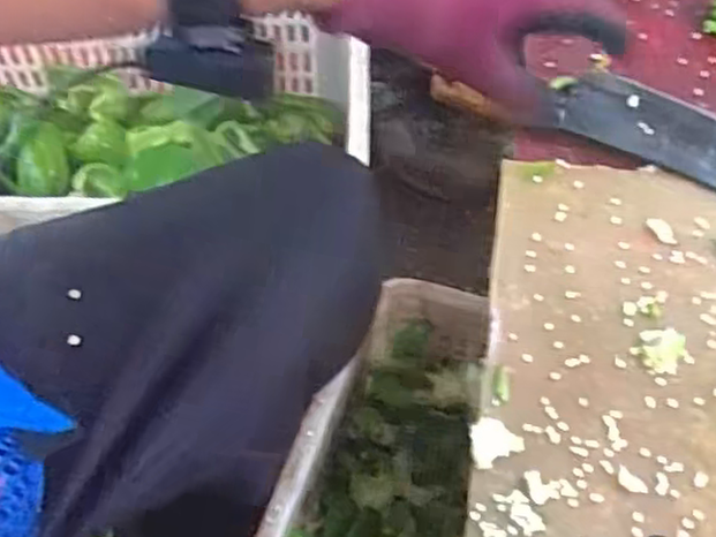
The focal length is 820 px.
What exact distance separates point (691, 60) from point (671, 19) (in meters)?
0.05

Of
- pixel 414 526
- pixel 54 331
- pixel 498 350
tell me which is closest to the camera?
pixel 54 331

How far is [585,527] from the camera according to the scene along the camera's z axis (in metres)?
0.44

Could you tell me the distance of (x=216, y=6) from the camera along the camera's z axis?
0.39 metres

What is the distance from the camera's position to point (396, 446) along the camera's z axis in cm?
64.9

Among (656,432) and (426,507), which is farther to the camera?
(426,507)

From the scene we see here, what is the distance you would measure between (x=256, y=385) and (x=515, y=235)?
201 mm

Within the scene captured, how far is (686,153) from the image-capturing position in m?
0.59

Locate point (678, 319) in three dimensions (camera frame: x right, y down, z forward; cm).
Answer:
(20.5, 3.3, 51.4)

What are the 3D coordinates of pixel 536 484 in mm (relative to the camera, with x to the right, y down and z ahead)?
(101, 122, 453)

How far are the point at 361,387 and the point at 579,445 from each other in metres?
0.22

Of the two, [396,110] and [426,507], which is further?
[396,110]

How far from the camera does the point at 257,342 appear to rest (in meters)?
0.50

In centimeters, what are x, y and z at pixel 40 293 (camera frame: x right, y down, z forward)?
(-17.2, 1.4, 45.5)

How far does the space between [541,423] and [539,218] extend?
0.15 meters

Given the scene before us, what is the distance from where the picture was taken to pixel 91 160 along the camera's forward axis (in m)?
0.85

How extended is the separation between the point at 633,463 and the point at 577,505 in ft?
0.14

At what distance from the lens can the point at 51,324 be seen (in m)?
0.45

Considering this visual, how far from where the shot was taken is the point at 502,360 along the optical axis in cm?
50.2

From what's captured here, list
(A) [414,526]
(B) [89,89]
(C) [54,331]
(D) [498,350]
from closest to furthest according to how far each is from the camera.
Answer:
1. (C) [54,331]
2. (D) [498,350]
3. (A) [414,526]
4. (B) [89,89]

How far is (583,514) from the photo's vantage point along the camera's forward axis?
0.45 metres

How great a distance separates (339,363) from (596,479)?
0.19 meters

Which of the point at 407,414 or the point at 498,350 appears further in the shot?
the point at 407,414
